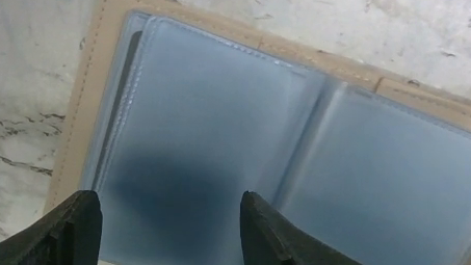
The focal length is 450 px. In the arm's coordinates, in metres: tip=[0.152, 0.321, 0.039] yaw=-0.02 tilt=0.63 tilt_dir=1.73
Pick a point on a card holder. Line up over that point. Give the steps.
Card holder: at (226, 121)
Spot straight below the gripper: (180, 176)
Gap right in the picture ≈ 0.018 m
Gap up in the picture ≈ 0.022 m
Picture right, in the arm's axes = (cos(yaw), sin(yaw)) = (cos(-0.02), sin(-0.02)) = (1.000, -0.020)
Picture up, in the arm's axes = (-sin(yaw), cos(yaw)) = (0.020, 1.000)
Move = gap right * picture right + gap up * picture up = 0.018 * (1.000, -0.020) + 0.022 * (0.020, 1.000) = (0.018, 0.022) m
Target = tip + move = (0.152, 0.321) + (0.018, 0.022) = (0.170, 0.343) m
Distance to move = sqrt(0.018^2 + 0.022^2) = 0.028 m
Lined up before the move (within 0.02 m)? 0.028 >= 0.02, so no
